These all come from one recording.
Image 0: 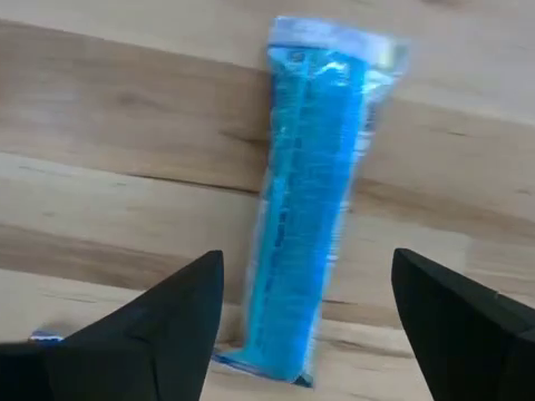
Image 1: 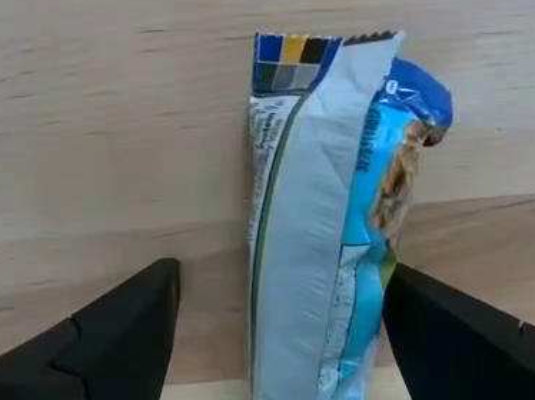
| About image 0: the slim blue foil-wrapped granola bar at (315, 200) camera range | 4.6 inches |
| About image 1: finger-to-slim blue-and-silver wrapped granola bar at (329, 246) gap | 1.5 inches |
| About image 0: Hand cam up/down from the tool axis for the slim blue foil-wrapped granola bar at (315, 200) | up |
